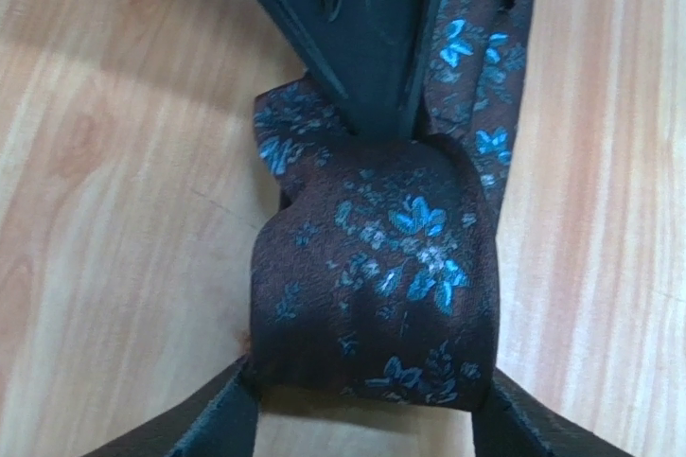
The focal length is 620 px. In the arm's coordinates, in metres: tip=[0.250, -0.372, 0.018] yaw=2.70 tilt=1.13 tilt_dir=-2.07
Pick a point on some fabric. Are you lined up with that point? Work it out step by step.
Fabric: pixel (373, 313)
Going straight down, the gripper lands at: (364, 377)
Offset right in the image ~ -0.002 m
Offset up in the image ~ 0.009 m
Image right, in the arm's axes = (cos(yaw), sin(yaw)) = (cos(2.70), sin(2.70)) = (-0.904, 0.427)
Image up, in the arm's axes = (-sin(yaw), cos(yaw)) = (-0.427, -0.904)
Move = offset right * image right + offset up * image up = -0.002 * (-0.904, 0.427) + 0.009 * (-0.427, -0.904) = (-0.002, -0.009) m
Goal = tip + move = (0.250, -0.372) + (-0.002, -0.009) = (0.248, -0.381) m
Distance to move = sqrt((-0.002)**2 + (-0.009)**2) = 0.009 m
Lined up (within 0.02 m)? 0.009 < 0.02, so yes
